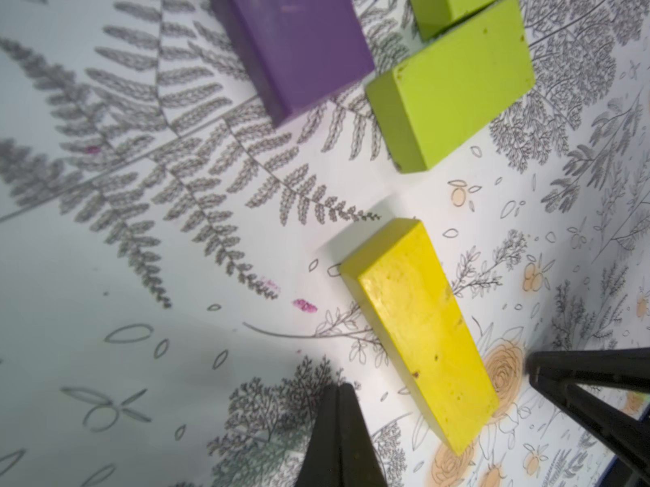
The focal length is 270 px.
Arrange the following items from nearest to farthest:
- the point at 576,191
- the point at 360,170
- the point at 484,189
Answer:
the point at 360,170 < the point at 484,189 < the point at 576,191

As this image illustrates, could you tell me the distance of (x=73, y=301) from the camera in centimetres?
6.6

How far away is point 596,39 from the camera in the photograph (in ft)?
0.437

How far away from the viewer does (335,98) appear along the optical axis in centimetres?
8.4

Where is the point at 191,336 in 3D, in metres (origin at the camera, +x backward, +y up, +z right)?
(-0.077, -0.024, -0.037)

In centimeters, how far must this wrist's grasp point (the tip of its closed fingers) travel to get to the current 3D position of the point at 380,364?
2.1

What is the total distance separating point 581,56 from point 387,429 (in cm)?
18.8

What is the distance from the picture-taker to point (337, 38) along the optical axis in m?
0.067

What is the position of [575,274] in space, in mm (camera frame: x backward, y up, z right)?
(-152, -17, 143)

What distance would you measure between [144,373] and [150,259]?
0.094ft

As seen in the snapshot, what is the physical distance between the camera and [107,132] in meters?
0.065

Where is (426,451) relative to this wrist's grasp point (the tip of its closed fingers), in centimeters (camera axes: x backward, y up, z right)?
(-2.5, -3.7, 4.2)

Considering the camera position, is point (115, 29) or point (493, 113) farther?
point (493, 113)

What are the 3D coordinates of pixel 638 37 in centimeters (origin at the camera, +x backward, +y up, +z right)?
(-14.8, 11.0, 17.8)

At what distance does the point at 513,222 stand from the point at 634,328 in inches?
6.67

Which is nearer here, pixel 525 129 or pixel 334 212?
pixel 334 212

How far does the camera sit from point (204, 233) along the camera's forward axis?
0.247ft

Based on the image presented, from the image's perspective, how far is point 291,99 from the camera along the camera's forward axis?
65mm

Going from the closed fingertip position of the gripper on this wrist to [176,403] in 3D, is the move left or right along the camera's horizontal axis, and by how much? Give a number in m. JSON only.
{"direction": "left", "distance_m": 0.045}

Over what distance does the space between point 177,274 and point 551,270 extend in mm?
174

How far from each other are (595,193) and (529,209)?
62mm

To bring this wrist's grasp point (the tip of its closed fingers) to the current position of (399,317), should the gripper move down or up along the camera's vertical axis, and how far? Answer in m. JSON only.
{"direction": "up", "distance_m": 0.028}

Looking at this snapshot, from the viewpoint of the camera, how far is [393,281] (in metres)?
0.082

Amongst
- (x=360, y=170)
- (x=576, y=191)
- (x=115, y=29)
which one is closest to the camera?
(x=115, y=29)

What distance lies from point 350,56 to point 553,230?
0.452ft

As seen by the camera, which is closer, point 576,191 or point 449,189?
point 449,189

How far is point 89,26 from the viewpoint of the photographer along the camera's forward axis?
0.061 meters
